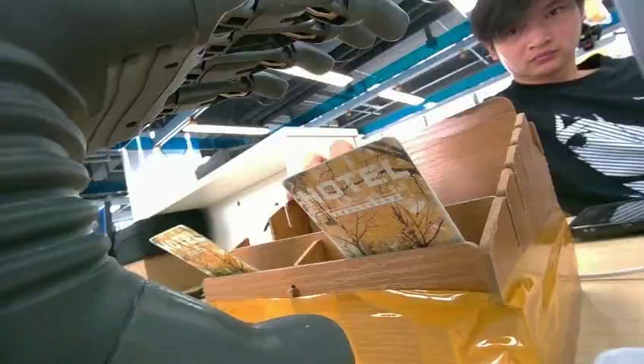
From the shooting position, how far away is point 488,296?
124mm

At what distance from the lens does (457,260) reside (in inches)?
5.09

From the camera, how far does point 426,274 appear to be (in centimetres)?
13.9

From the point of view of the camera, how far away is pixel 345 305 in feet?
0.548

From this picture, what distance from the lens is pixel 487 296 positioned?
125 millimetres

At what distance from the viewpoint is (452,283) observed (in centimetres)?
13.3

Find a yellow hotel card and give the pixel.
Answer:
(372, 200)

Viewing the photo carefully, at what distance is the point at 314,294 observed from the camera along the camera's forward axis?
18.2cm

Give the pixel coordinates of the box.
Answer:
[486, 243]

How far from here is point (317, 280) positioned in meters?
0.179
